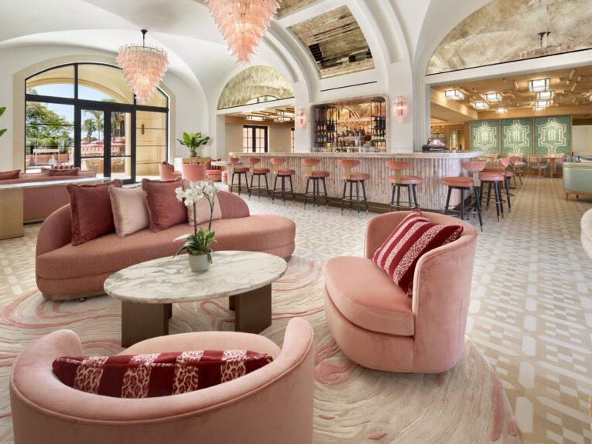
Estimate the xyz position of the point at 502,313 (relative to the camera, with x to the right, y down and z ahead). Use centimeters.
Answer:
(151, 68, 287)

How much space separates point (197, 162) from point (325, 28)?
254 inches

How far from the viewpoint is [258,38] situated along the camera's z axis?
17.6 ft

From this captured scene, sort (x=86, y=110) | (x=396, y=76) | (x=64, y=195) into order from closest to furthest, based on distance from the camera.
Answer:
(x=64, y=195), (x=396, y=76), (x=86, y=110)

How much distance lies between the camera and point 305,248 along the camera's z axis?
467 centimetres

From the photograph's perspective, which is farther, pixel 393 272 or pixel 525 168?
pixel 525 168

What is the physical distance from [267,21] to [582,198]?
8.63m

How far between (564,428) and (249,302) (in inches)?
64.8

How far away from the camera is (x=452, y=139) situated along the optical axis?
20085 millimetres

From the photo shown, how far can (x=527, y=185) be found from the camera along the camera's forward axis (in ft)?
42.4

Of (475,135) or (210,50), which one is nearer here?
(210,50)

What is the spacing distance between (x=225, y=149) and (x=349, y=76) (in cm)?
628

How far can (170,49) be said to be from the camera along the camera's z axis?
10.5m

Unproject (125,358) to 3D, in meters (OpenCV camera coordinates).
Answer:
(-0.36, 0.29, 0.74)

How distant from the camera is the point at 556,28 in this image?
7554 millimetres

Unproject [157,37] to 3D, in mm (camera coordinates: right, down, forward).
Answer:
(-3864, -5132, 9841)

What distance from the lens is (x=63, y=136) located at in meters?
10.2

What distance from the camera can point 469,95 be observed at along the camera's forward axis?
13523 mm

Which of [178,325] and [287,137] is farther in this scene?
[287,137]

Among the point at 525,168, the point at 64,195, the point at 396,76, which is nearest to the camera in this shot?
the point at 64,195

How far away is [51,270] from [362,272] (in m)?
2.36

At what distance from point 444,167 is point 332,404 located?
19.7 ft

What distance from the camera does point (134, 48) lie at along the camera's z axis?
7499 millimetres
